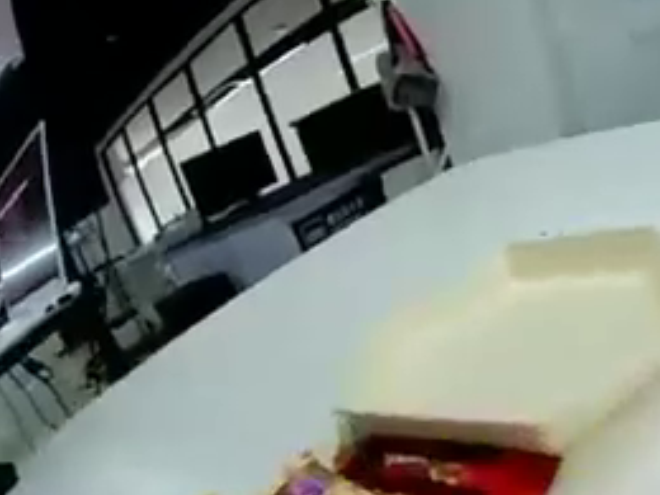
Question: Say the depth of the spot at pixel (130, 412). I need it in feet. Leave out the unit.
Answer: 1.7

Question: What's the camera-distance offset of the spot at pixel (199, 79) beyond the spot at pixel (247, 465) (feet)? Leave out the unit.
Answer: 15.2

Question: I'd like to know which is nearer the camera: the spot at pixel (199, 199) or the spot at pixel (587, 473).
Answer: spot at pixel (587, 473)

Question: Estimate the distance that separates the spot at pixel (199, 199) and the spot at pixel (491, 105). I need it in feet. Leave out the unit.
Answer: 5.3

